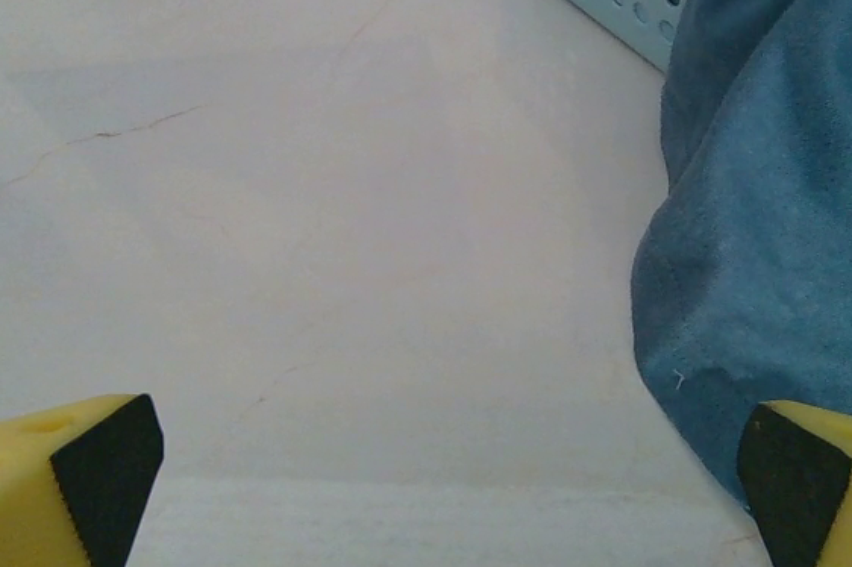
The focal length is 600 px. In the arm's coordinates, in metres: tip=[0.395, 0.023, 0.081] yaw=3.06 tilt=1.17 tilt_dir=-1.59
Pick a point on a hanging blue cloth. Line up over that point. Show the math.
Hanging blue cloth: at (807, 185)
Spot straight below the gripper: (484, 529)
Gap right in the picture ~ 0.080 m
Gap up in the picture ~ 0.060 m
Picture right, in the arm's axes = (cos(yaw), sin(yaw)) = (cos(3.06), sin(3.06)) = (-0.997, 0.082)
Picture up, in the arm's axes = (-sin(yaw), cos(yaw)) = (-0.082, -0.997)
Move = gap right * picture right + gap up * picture up = 0.080 * (-0.997, 0.082) + 0.060 * (-0.082, -0.997) = (-0.085, -0.053) m
New position = tip + move = (0.395, 0.023) + (-0.085, -0.053) = (0.310, -0.030) m
Distance to move = sqrt((-0.085)**2 + (-0.053)**2) = 0.100 m
Lined up to begin with (within 0.02 m)? 0.100 >= 0.02, so no
